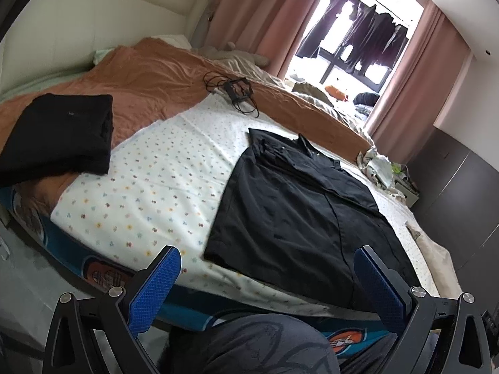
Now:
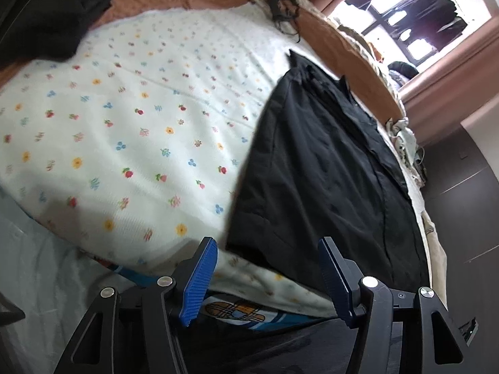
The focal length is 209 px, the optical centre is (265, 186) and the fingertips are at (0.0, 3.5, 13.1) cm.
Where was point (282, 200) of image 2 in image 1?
[234, 234]
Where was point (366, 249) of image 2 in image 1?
[311, 259]
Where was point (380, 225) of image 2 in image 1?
[336, 242]
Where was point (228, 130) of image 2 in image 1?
[202, 204]
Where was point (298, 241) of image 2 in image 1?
[247, 254]
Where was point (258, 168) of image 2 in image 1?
[218, 220]
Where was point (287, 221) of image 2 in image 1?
[238, 244]
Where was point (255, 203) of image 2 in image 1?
[216, 236]
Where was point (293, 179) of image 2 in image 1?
[243, 223]
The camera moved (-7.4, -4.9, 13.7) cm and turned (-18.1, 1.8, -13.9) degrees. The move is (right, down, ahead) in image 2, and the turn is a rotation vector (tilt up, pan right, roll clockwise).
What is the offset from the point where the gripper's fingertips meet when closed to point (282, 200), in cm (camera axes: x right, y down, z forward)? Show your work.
Match in image 1: (234, 234)
Lens distortion: small
With the camera's turn undone = (234, 234) rotated by (18.1, -1.8, 13.9) degrees = (225, 158)
Shift in x = 225 − 282 = -57 px
Pixels from centre = 225 − 265 = -40 px
Depth = (focal length × move right − pixels from centre × move ahead) / shift = (209 × (-7.4) − (-40) × 13.7) / (-57) = (-1546.6 − (-548)) / (-57) = -998.6 / (-57) = 17.5 cm
Right of the camera = (x − centre x) × depth / focal length = (282 − 265) × 17.5 / 209 = 1.4 cm
Down from the camera = (y − centre y) × depth / focal length = (200 − 186) × 17.5 / 209 = 1.2 cm
Offset = (right, down, depth) − fingertips = (1.4, 1.2, 17.5) − (0.0, 3.5, 13.1) = (1.4, -2.3, 4.4) cm
Would closing now pinch that exact spot? no
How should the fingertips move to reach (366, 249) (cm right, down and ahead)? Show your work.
Match in image 1: (311, 259)
Lens distortion: too large to triangulate
Estimated depth ≈ 22.7 cm
Right of the camera ≈ 12.3 cm
Down from the camera ≈ 7.8 cm
Offset = (right, down, depth) − fingertips = (12.3, 7.8, 22.7) − (0.0, 3.5, 13.1) = (12.3, 4.3, 9.6) cm
Would closing now pinch that exact spot? no
